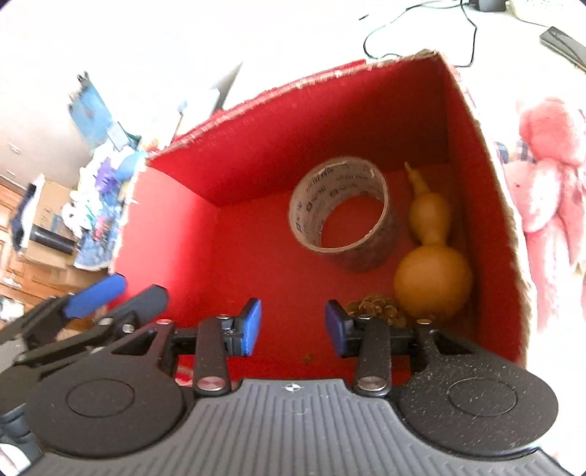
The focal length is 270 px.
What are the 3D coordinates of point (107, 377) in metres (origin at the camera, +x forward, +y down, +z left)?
(0.049, 0.034, 0.046)

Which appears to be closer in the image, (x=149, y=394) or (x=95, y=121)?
(x=149, y=394)

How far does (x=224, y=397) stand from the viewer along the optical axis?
0.051m

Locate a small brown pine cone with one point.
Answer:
(377, 311)

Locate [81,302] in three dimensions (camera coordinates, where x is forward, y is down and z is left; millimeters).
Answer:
(144, 44, 148)

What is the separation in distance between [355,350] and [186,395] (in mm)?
61

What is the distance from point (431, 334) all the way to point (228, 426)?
67 millimetres

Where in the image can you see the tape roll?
(342, 212)

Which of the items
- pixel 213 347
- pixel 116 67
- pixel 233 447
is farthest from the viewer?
pixel 116 67

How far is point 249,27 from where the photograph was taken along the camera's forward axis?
0.470 meters

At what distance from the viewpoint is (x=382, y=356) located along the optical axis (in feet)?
0.218

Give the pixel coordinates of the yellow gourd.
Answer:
(432, 264)

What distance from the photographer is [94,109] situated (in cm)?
50.4

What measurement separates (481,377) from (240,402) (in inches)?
2.32

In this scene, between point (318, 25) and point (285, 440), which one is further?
point (318, 25)

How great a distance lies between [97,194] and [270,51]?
0.593 meters

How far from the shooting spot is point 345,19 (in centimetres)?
45.5

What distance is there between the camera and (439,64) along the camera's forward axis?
0.441 feet

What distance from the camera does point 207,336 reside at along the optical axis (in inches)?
3.09

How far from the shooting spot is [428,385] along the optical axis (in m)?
0.051
